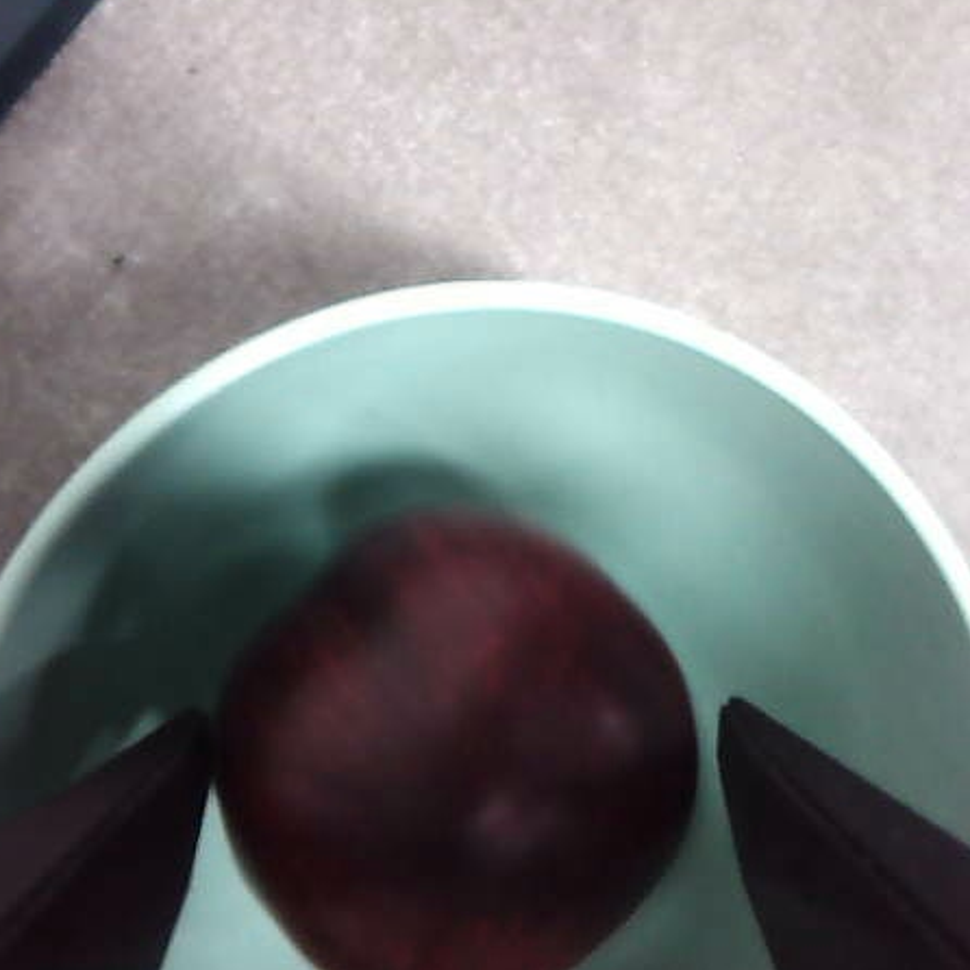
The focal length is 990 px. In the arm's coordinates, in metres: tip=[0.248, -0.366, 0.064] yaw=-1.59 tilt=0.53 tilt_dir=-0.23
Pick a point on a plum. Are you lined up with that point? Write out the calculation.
Plum: pixel (466, 766)
Going straight down, the gripper lands at: (477, 732)
Gap right in the image ≈ -0.004 m
Gap up in the image ≈ -0.001 m
Image right, in the arm's axes = (cos(yaw), sin(yaw)) = (cos(-1.59), sin(-1.59)) = (-0.019, -1.000)
Image up, in the arm's axes = (-sin(yaw), cos(yaw)) = (1.000, -0.019)
Move = gap right × image right + gap up × image up = -0.004 × (-0.019, -1.000) + (-0.001) × (1.000, -0.019) = (-0.001, 0.004) m
Target = tip + move = (0.248, -0.366) + (-0.001, 0.004) = (0.247, -0.362) m
Distance to move = √((-0.001)² + 0.004²) = 0.004 m
Lined up (within 0.02 m)? 0.004 < 0.02, so yes
